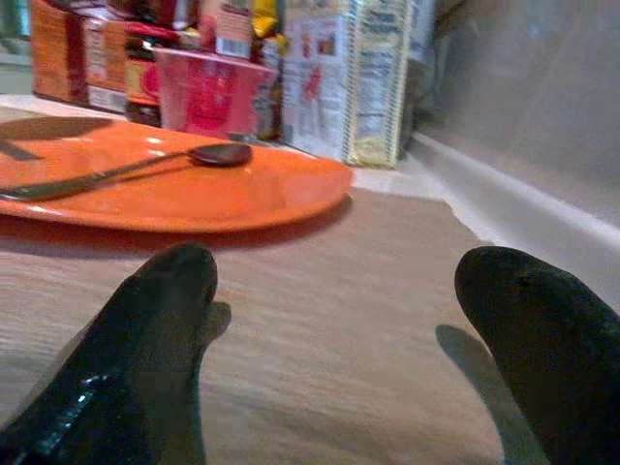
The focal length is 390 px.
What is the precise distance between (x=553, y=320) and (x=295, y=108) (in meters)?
0.42

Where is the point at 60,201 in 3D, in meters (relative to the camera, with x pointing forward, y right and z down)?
(0.164, -0.105, -0.010)

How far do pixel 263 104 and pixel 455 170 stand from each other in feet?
0.68

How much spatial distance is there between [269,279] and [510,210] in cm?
16.6

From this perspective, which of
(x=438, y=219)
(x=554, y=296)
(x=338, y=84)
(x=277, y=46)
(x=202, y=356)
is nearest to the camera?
(x=554, y=296)

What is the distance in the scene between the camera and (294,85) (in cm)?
44.5

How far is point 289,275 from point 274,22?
429mm

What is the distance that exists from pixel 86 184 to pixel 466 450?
0.19 metres

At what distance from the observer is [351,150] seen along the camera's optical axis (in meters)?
0.40

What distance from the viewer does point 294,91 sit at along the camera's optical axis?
1.475ft

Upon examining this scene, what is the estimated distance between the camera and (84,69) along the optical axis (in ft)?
1.64

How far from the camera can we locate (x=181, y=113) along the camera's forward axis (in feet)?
1.28

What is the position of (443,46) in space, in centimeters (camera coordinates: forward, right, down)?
(50.2, 17.3, -23.0)

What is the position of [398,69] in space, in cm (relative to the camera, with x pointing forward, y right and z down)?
(39.1, 9.0, -15.7)

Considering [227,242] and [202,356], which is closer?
[202,356]

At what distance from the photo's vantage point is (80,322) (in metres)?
0.10

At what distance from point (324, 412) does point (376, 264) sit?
0.280 ft

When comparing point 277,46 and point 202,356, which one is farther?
point 277,46

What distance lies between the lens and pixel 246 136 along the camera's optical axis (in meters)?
0.41

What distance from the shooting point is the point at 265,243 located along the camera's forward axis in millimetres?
167

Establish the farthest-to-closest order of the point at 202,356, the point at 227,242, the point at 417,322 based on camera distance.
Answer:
the point at 227,242 > the point at 417,322 > the point at 202,356

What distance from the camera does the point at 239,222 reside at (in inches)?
5.92

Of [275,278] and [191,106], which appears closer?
[275,278]
